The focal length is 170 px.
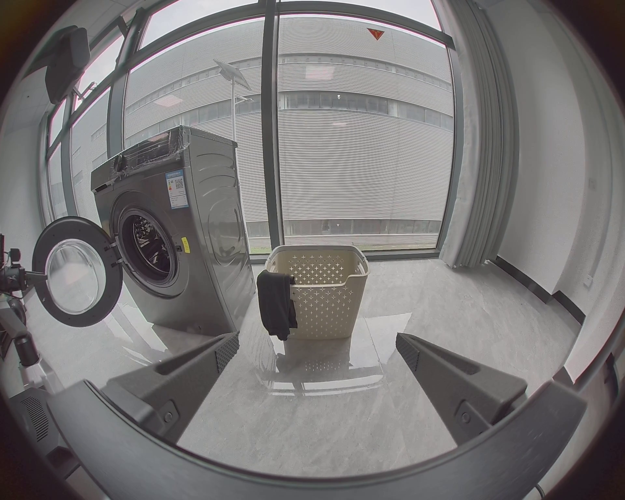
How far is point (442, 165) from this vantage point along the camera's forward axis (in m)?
1.088

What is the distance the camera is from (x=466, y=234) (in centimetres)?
101.4

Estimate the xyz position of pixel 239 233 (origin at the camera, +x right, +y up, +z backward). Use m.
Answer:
(-0.349, 0.076, -0.758)

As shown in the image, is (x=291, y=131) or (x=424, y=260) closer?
(x=291, y=131)

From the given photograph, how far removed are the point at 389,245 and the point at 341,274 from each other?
2.610ft

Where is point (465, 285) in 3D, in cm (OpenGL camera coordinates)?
(111.6, -26.4, -95.7)

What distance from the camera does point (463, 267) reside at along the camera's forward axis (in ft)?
3.844

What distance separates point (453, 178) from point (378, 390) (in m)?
1.580

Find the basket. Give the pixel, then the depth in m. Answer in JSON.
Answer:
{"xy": [326, 306], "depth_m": 0.593}

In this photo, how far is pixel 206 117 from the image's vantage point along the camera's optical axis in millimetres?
876

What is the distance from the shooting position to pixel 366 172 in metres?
1.124

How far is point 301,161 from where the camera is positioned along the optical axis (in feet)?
3.541

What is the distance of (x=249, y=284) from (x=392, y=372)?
79.6 cm

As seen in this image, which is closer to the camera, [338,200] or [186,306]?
[186,306]

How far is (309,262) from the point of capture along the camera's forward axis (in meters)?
0.789

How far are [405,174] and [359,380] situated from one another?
1339mm

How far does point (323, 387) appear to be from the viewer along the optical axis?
19.53 inches

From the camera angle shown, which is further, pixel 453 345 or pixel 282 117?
pixel 282 117
